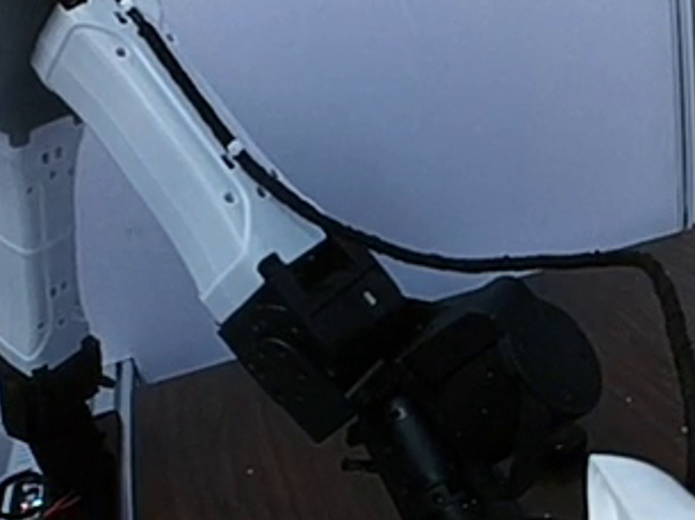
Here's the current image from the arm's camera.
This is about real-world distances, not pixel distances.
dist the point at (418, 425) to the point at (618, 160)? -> 0.665 m.
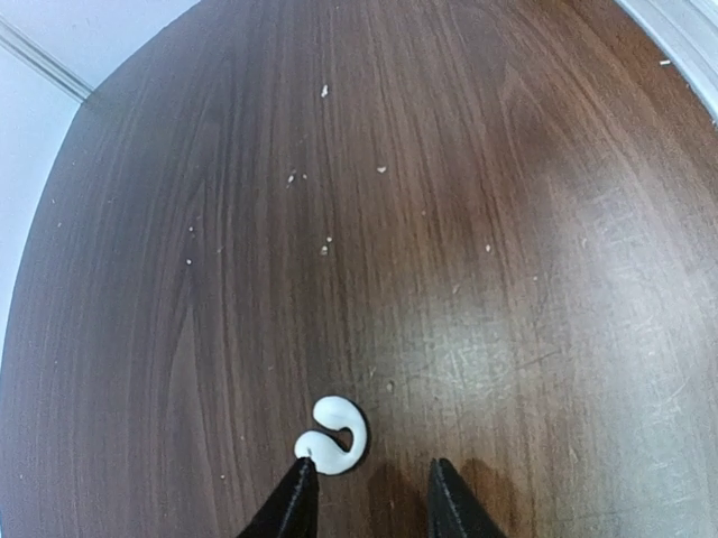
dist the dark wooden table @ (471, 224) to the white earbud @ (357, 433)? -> 0.088 m.
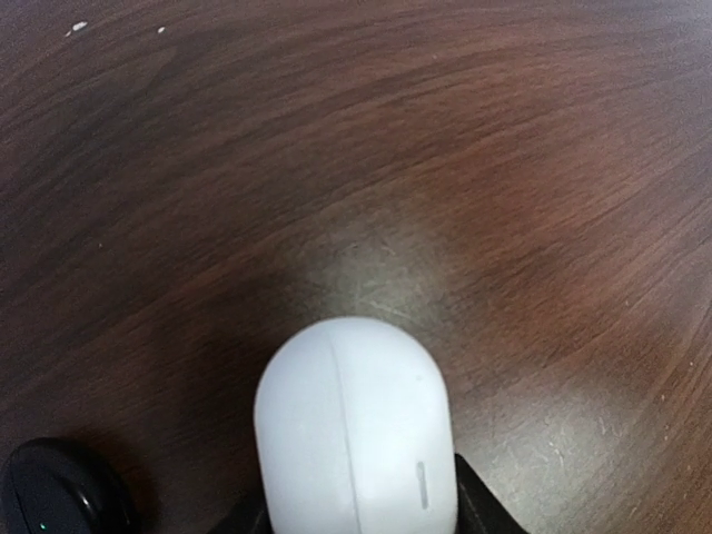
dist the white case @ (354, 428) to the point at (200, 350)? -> 0.057 m.
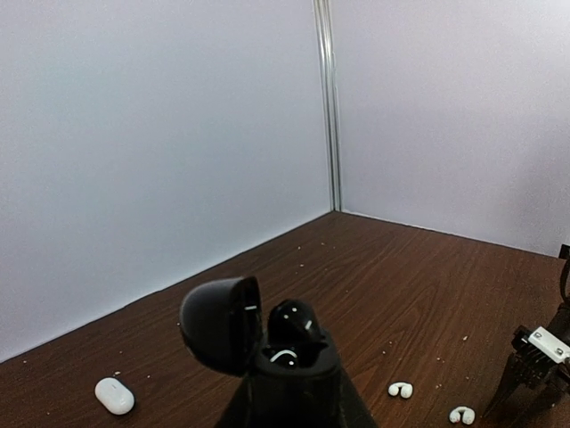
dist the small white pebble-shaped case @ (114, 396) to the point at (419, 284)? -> 0.515 m.
